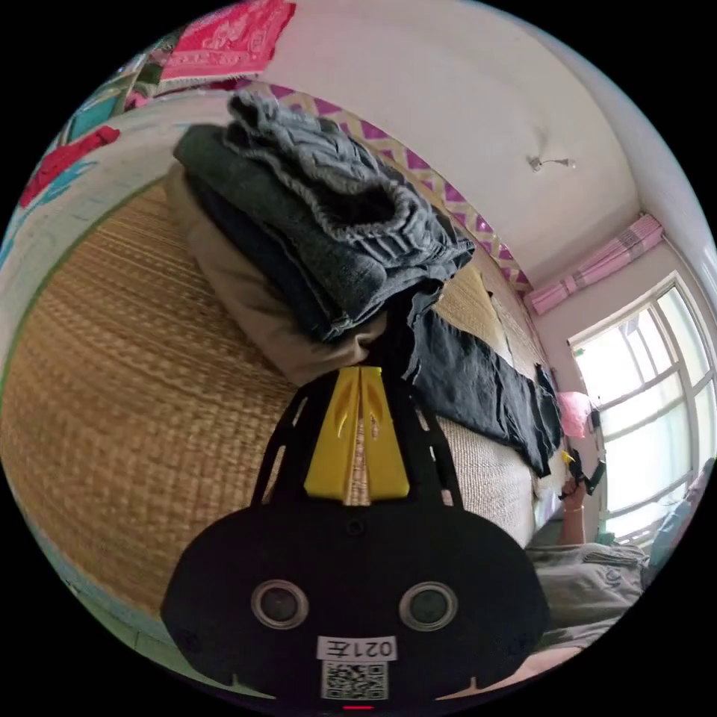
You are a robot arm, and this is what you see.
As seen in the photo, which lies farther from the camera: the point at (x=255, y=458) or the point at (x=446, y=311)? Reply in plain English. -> The point at (x=446, y=311) is farther.
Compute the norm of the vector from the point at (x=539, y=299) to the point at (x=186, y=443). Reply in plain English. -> I'd say 334.6cm.
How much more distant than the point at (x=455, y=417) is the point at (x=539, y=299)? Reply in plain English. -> Close to 176.8cm.
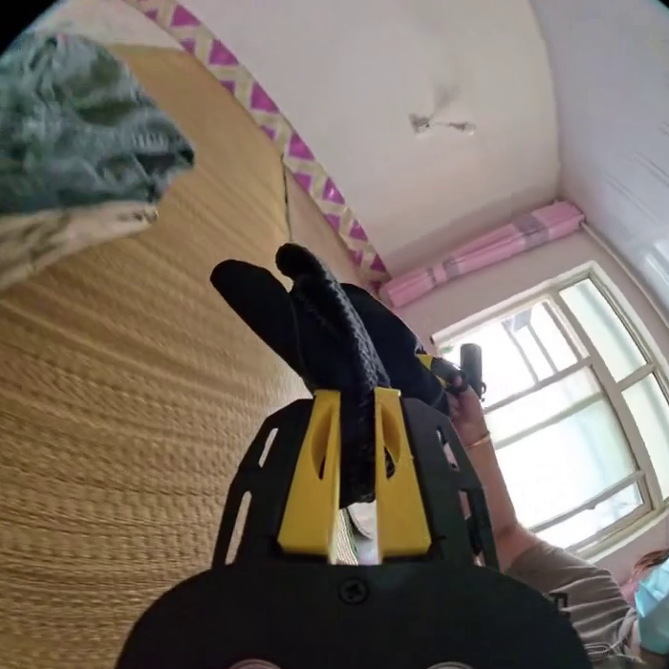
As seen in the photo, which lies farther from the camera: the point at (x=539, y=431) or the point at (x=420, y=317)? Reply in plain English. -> The point at (x=420, y=317) is farther.
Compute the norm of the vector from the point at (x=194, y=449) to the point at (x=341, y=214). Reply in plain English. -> I'd say 263.2cm.
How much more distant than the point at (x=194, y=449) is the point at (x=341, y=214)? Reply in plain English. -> Close to 225.7cm.
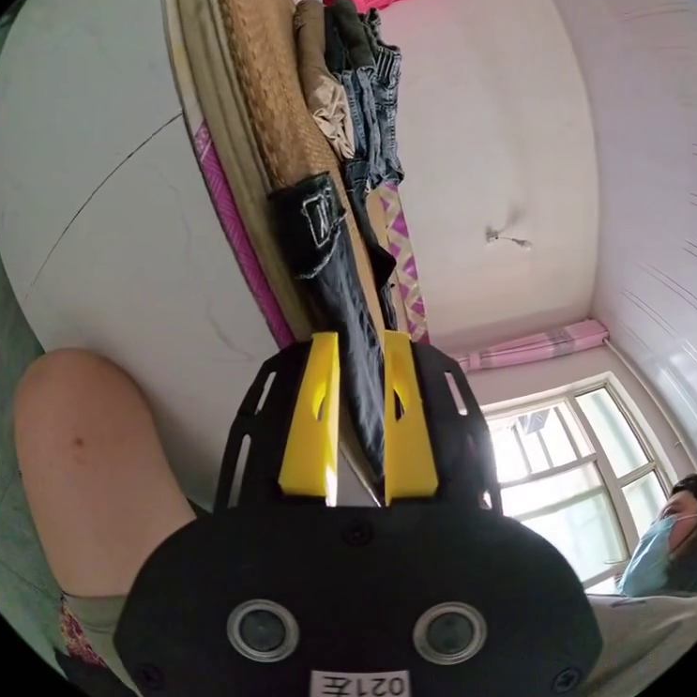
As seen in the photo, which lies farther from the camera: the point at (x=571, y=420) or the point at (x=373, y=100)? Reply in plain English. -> The point at (x=571, y=420) is farther.
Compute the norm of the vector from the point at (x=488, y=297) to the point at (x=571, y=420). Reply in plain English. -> I'd say 186.1cm.
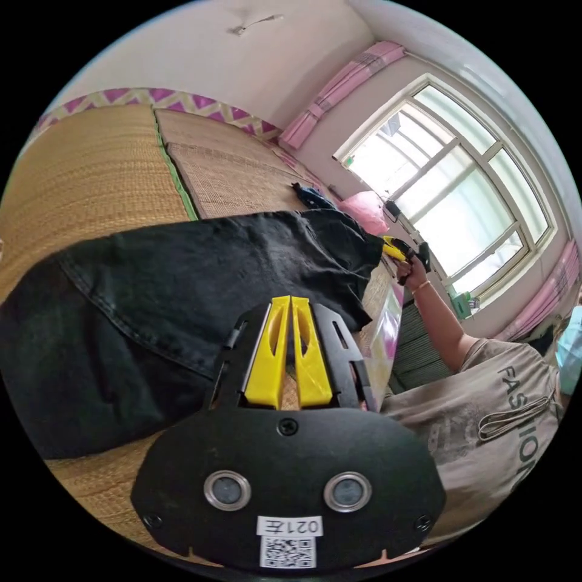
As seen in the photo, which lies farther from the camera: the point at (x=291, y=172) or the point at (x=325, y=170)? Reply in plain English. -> The point at (x=325, y=170) is farther.
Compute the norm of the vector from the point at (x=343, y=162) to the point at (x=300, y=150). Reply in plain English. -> I'd say 65.7cm.
